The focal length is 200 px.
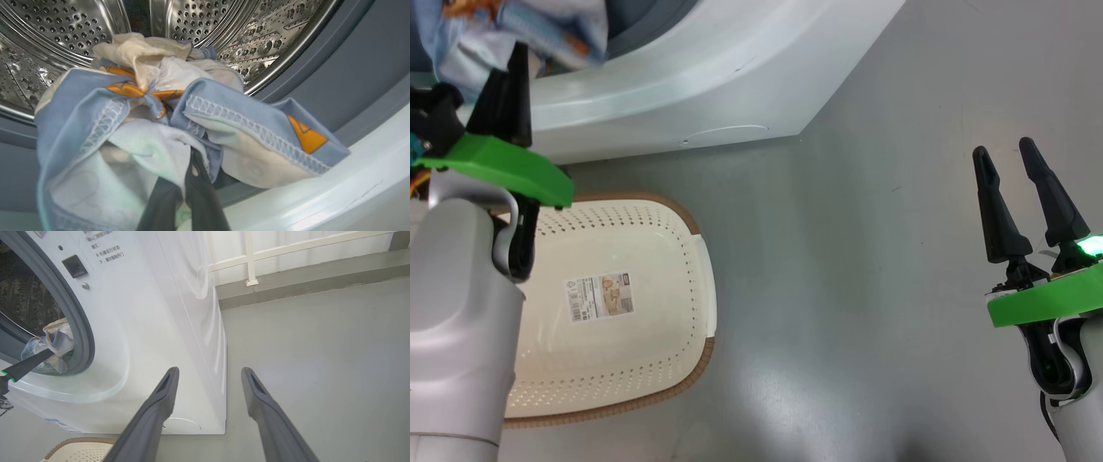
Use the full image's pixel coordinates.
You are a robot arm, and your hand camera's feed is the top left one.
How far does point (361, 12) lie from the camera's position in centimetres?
13.1

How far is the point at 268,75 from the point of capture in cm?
18.3

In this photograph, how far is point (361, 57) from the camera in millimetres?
123

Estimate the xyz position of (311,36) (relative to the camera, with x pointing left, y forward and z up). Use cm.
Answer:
(-8.5, 16.2, 6.3)

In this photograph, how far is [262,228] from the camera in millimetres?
184

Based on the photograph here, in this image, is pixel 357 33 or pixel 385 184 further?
pixel 385 184

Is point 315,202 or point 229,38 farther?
point 229,38

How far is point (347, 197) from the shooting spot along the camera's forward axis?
0.174m

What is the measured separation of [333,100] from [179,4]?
34.1cm

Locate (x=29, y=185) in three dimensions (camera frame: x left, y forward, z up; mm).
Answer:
(103, 103, -41)

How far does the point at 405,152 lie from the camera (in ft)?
0.514

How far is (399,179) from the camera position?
0.164m

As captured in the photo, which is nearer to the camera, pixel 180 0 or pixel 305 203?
pixel 305 203

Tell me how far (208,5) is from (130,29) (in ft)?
0.526

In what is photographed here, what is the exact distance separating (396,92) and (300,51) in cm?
7.6

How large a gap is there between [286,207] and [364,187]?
6.5 centimetres

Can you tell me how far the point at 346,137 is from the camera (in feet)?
0.396
